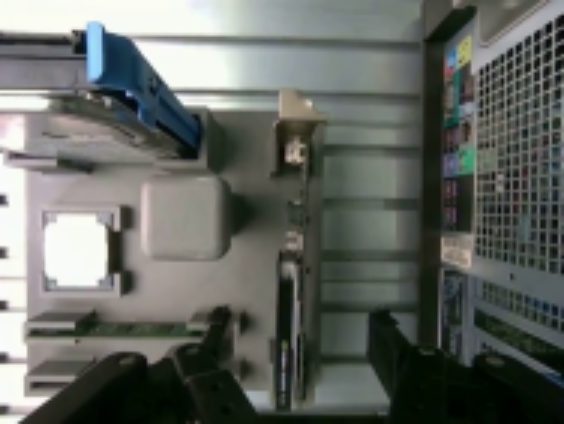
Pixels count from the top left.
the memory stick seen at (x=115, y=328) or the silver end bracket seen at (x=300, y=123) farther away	memory stick
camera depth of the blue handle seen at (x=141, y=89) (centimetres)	11.4
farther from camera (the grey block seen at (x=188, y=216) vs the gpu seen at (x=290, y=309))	gpu
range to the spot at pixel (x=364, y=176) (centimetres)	26.2
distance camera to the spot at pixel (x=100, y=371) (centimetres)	8.8
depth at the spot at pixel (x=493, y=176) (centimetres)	19.4
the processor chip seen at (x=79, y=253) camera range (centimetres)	23.8
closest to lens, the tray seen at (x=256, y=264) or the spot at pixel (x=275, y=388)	spot at pixel (x=275, y=388)
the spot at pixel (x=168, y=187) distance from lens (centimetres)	11.5
